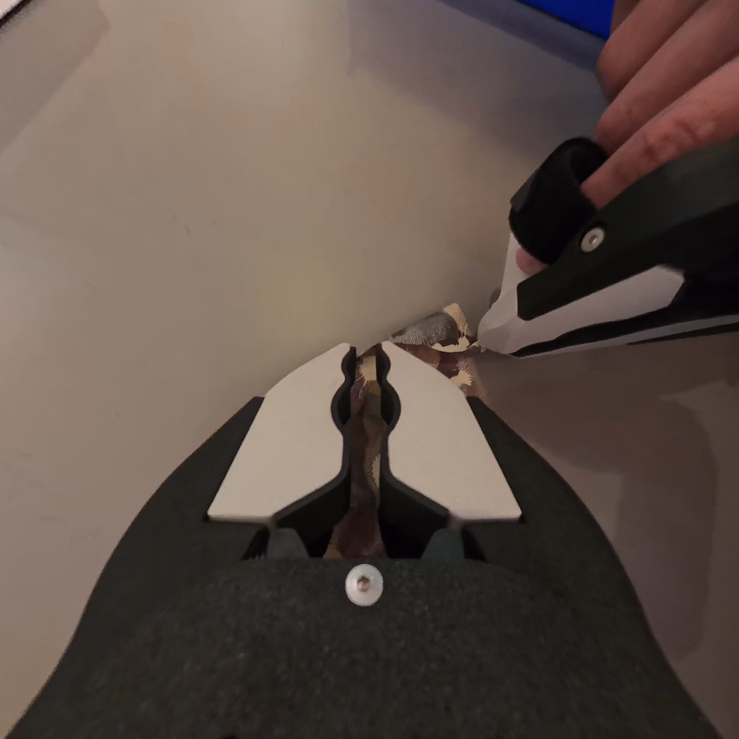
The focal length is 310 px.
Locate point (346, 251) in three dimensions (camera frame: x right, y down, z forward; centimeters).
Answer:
(-1.3, -6.8, 17.8)

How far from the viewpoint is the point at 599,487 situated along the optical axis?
161 mm

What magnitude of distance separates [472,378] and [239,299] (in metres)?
0.133

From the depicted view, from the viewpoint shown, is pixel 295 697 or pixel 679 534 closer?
pixel 295 697

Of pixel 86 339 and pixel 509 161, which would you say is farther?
pixel 509 161

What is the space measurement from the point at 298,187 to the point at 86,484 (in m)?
0.190

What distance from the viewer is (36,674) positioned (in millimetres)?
132

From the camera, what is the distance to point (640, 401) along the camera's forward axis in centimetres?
17.0

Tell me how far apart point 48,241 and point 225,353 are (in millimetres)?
115

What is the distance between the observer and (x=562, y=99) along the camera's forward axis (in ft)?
0.677

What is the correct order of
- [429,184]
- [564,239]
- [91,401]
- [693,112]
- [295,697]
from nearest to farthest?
[295,697], [693,112], [564,239], [91,401], [429,184]

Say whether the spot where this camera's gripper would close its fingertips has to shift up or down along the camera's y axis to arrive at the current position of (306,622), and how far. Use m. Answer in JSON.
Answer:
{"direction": "down", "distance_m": 0.046}

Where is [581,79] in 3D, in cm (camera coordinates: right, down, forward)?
(14.4, -19.7, 21.0)

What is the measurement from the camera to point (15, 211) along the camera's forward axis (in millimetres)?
170

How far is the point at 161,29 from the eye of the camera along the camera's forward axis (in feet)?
0.649

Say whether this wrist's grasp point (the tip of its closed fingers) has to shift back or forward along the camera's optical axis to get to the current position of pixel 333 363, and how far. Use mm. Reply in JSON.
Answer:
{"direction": "back", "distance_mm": 33}

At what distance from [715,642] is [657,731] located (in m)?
0.196

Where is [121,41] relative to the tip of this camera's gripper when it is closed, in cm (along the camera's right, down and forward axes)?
(-15.4, -19.6, 5.1)

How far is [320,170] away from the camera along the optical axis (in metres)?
0.186

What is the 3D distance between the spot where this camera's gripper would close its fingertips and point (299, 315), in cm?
4.9

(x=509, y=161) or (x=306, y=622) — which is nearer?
(x=306, y=622)

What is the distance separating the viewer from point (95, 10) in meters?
0.197

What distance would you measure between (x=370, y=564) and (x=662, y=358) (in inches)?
8.31

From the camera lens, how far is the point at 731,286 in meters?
0.091

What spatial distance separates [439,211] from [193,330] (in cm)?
15.6

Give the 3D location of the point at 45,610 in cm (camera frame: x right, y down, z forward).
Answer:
(-14.3, 10.6, 13.7)

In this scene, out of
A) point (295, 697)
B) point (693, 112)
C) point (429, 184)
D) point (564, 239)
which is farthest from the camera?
point (429, 184)
